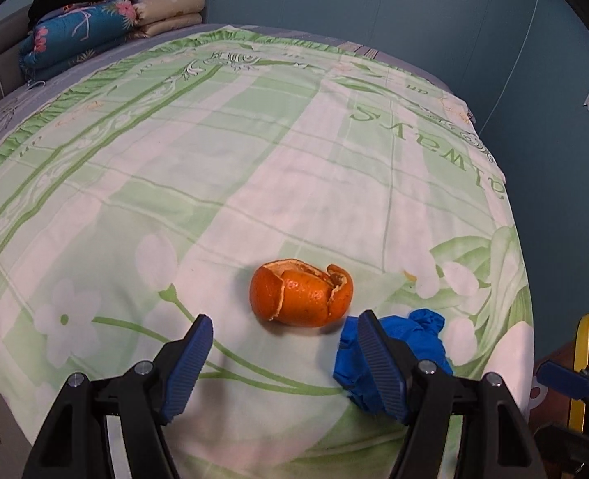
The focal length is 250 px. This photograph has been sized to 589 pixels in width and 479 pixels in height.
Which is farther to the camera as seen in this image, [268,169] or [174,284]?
[268,169]

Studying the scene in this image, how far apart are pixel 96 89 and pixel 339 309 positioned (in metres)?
0.717

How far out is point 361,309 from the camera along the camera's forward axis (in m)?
0.176

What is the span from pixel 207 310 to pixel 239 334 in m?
0.027

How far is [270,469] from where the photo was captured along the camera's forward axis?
0.098 metres

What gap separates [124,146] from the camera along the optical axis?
0.847 ft

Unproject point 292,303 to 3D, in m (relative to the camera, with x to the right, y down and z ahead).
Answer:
(-0.001, 0.036, 0.139)

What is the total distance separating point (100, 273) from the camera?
6.05 inches

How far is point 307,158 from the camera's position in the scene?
0.282 meters

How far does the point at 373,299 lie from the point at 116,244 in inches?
8.36

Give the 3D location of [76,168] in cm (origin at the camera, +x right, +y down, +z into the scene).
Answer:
(-27.7, -9.7, 22.3)

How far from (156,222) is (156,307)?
78mm

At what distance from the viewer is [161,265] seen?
0.169 m

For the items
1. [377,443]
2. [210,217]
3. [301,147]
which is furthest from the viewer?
[301,147]

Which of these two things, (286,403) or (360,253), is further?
(360,253)

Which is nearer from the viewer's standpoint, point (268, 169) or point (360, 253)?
point (360, 253)

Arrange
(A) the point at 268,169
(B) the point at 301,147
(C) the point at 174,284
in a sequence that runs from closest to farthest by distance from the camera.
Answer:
(C) the point at 174,284 → (A) the point at 268,169 → (B) the point at 301,147

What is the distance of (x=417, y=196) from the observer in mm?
277

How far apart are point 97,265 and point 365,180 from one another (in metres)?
0.281

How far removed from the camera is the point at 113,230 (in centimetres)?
18.0

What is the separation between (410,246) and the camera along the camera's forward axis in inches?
8.91

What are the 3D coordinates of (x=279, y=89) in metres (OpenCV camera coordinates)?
(-0.025, -0.272, 0.400)

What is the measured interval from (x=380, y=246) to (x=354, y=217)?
0.125 ft
